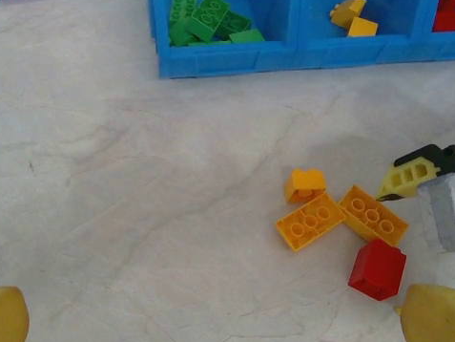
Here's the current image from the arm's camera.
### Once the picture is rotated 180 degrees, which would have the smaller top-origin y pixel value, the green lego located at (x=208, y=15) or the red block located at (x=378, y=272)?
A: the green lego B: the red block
B

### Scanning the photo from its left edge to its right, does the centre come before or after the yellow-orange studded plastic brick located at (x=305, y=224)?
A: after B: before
B

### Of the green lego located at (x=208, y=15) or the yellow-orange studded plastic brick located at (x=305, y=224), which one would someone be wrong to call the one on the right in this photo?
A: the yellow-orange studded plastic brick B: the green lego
B

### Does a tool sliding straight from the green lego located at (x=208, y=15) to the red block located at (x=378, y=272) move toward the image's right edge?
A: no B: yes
B

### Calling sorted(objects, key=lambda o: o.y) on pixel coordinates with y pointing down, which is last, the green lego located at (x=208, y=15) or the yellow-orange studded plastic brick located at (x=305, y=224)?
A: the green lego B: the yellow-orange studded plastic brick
B

